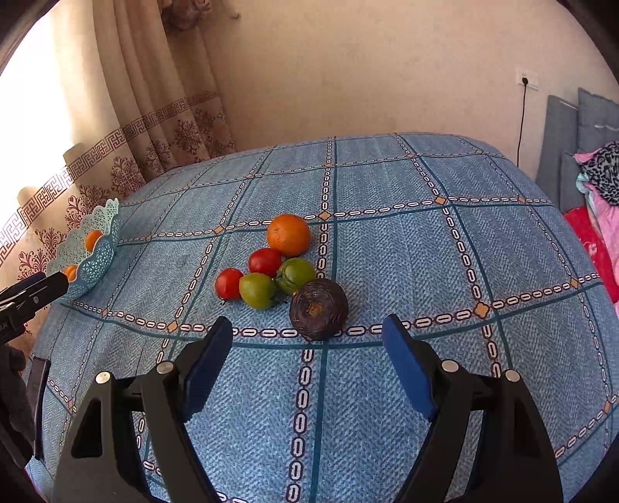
Prompt: How far does the camera sit from the dark purple round fruit at pixel (x=318, y=308)?
Response: 5.9 inches

Prompt: How far is the dark purple round fruit at pixel (x=318, y=308) located from the surface at (x=148, y=349)?
Response: 6.3 inches

Prompt: Need depth of the surface at (x=428, y=137) from the camera.
Response: 14.4 inches

Prompt: Okay, how far behind the surface at (x=418, y=242) does the surface at (x=224, y=257) sit?
Response: 1.6 inches

Prompt: At what distance from the camera does the surface at (x=305, y=397) appear?
Response: 5.1 inches

Prompt: I want to know how far the surface at (x=127, y=165) is from the camera.
Response: 18.4 inches

Prompt: The surface at (x=148, y=349) is how far from the camera?
Response: 6.6 inches

Prompt: What's the camera's distance to the surface at (x=473, y=155)?
Response: 11.0 inches

